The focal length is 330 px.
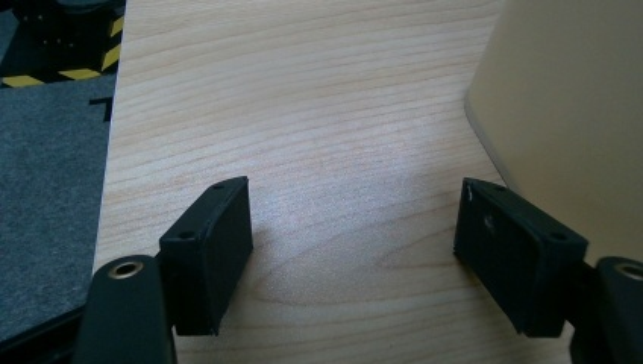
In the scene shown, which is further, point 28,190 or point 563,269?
point 28,190

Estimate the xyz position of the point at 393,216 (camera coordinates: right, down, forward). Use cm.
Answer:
(2.4, 1.1, 11.1)

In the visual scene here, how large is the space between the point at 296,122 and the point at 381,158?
36 mm

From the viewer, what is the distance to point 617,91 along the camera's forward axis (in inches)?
3.01

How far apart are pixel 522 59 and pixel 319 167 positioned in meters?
0.07

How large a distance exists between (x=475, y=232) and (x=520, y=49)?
6.2 centimetres

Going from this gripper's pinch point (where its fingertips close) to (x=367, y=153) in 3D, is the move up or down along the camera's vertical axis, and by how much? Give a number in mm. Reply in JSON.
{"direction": "up", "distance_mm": 18}

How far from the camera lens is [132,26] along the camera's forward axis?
161 mm

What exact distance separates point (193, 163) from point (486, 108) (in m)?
0.11

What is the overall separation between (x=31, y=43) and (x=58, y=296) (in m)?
0.83

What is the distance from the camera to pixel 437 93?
0.454 ft

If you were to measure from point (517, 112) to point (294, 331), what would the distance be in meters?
0.10

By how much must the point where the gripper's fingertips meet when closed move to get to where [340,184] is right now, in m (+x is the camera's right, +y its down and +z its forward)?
(-0.003, -0.007, 0.003)

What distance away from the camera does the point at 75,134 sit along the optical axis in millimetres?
895

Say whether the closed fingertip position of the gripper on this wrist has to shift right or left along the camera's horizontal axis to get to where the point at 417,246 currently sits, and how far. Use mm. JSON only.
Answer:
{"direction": "right", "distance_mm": 21}

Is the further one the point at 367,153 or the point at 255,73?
the point at 255,73

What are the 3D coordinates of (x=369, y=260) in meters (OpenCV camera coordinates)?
(0.015, 0.024, 0.103)

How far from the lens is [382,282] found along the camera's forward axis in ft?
0.33

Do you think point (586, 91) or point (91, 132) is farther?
point (91, 132)

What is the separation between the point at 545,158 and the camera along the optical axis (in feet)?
0.33

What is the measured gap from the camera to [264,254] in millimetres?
103

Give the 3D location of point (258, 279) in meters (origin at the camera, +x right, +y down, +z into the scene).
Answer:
(-0.019, 0.029, 0.099)

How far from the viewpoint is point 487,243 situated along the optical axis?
7.8 centimetres

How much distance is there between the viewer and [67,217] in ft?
2.55

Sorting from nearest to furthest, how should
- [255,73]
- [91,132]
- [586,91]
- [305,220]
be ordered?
[586,91]
[305,220]
[255,73]
[91,132]

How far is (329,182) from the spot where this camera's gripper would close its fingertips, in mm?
11

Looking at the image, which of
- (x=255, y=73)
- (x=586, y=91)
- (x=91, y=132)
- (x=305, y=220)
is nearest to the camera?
(x=586, y=91)
